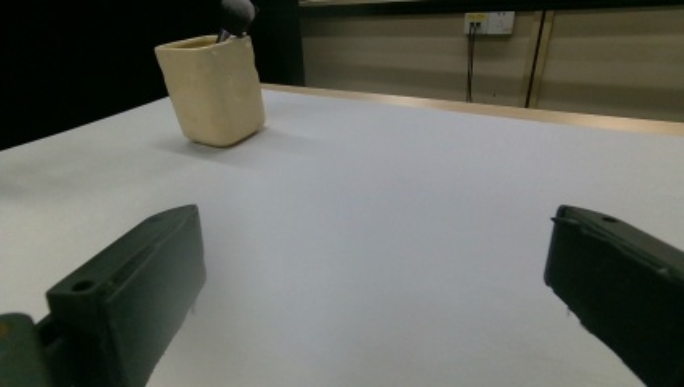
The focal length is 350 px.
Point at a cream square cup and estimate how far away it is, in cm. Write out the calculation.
Pixel: (213, 78)
Edges: (171, 101), (259, 81)
Size in pixels = sqrt((259 - 171)^2 + (101 - 81)^2) = 90 px
True size ≈ 10.0 cm
Distance = focal length * true size / size in pixels = 350 * 10.0 / 90 = 38.9 cm
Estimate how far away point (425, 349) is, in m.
0.167
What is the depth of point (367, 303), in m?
0.193
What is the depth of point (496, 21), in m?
1.269
